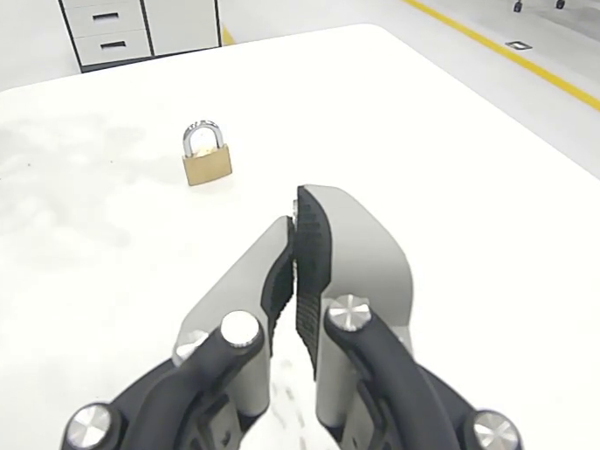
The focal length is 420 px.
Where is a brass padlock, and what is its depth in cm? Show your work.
Location: (204, 163)
Edges: (183, 155), (228, 147)
Span in pixels = √((228 − 183)² + (155 − 147)²) = 46 px
True span ≈ 4.3 cm
Depth = focal length × true span / span in pixels = 420 × 4.3 / 46 = 39.3 cm
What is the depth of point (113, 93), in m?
0.560
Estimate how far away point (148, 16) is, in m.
1.959
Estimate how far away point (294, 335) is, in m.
0.285
